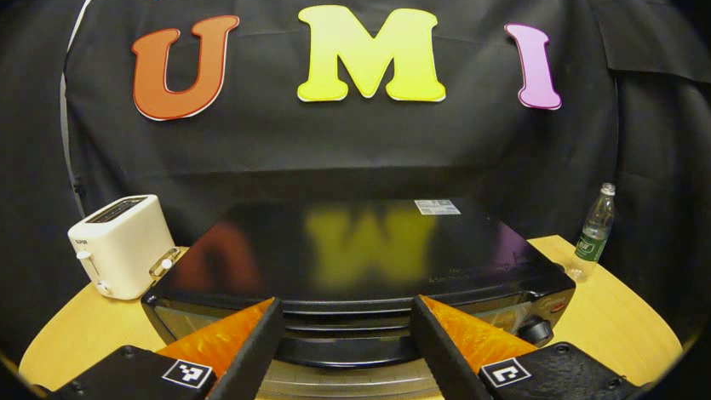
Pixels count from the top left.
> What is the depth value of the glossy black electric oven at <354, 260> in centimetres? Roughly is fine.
Approx. 19 centimetres
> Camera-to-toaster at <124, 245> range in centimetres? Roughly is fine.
Approx. 31 centimetres
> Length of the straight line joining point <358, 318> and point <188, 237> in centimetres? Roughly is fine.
Approx. 61 centimetres
